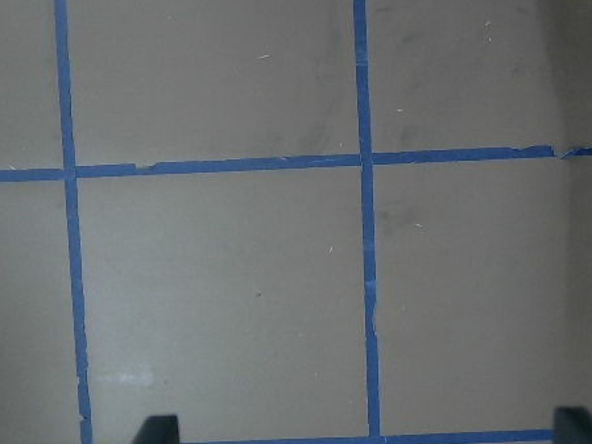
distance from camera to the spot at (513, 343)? 20.0 in
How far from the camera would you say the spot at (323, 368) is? 20.3 in
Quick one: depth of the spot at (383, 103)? 19.4 in
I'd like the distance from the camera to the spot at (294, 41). 19.3 in
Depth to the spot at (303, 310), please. 20.2 in
